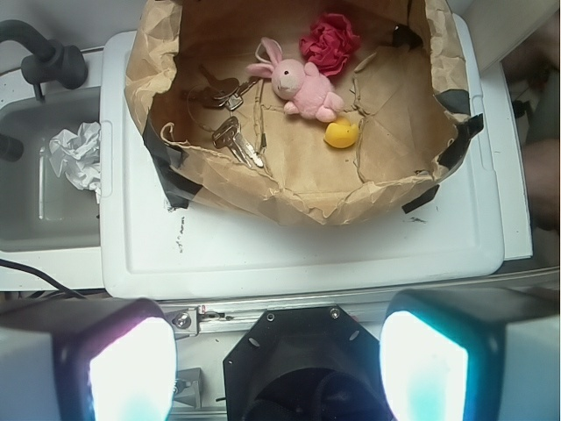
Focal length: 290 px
**Question:** What's the camera's distance to the point at (x=353, y=288)? Roughly is fine.
**Answer:** The point at (x=353, y=288) sits 0.29 m from the camera.

**Question:** Please determine how far apart the point at (x=442, y=34) and the point at (x=382, y=19) are. Roughly is fine.
**Answer:** The actual distance between the point at (x=442, y=34) and the point at (x=382, y=19) is close to 0.11 m.

**Question:** How far is the point at (x=132, y=273) from me, looking through this camera? Roughly is fine.
**Answer:** The point at (x=132, y=273) has a depth from the camera of 0.30 m.

**Question:** Farther one, the point at (x=382, y=19) or the point at (x=442, y=34)?
**Answer:** Between the point at (x=382, y=19) and the point at (x=442, y=34), the one lying at greater depth is the point at (x=382, y=19).

**Question:** Give the depth of the point at (x=99, y=119) relative to the camera. Roughly is fine.
**Answer:** The point at (x=99, y=119) lies at roughly 0.32 m from the camera.

**Question:** Depth of the point at (x=235, y=322) from the viewer? Roughly is fine.
**Answer:** The depth of the point at (x=235, y=322) is 0.29 m.

